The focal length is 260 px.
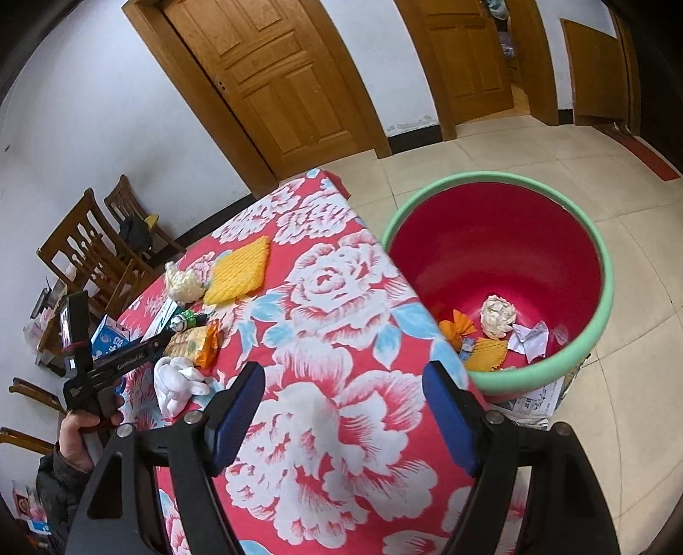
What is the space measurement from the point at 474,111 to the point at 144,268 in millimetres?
2372

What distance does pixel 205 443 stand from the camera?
0.065 m

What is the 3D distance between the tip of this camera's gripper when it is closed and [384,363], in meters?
0.045

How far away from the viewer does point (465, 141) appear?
129.5 centimetres

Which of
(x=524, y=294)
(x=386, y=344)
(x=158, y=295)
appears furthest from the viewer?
(x=158, y=295)

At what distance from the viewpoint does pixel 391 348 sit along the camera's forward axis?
16.9 centimetres

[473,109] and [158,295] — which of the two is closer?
[158,295]

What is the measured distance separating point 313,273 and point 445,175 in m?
1.228

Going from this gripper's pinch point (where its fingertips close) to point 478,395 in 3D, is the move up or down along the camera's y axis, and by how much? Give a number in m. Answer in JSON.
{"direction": "down", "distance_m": 0.020}

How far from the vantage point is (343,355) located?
7.12 inches

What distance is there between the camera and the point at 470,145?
49.18 inches

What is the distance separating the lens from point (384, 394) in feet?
0.502

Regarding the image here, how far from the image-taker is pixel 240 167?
5.001 ft

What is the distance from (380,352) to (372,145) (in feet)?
5.985

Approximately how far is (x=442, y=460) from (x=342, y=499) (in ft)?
0.207

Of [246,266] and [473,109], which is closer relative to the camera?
[246,266]

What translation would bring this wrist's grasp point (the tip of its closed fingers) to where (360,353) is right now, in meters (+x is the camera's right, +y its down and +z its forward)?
(0.011, 0.002, 0.047)

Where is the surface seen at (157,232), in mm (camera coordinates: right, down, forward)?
(-1525, -537, 1729)

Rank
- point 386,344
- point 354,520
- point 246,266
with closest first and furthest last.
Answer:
point 354,520 → point 386,344 → point 246,266

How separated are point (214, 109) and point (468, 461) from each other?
1.952 meters

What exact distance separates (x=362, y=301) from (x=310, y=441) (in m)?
0.109

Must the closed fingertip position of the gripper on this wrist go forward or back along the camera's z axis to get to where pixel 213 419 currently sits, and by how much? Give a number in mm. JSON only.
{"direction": "back", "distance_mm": 57}

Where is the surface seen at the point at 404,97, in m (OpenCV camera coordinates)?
(0.364, -1.163, 1.168)

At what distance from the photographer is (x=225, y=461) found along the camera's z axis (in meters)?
0.066

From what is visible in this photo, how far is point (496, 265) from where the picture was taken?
0.355 meters

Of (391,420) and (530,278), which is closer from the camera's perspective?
(391,420)

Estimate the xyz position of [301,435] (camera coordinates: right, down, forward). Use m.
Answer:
(-0.027, 0.093, 0.157)
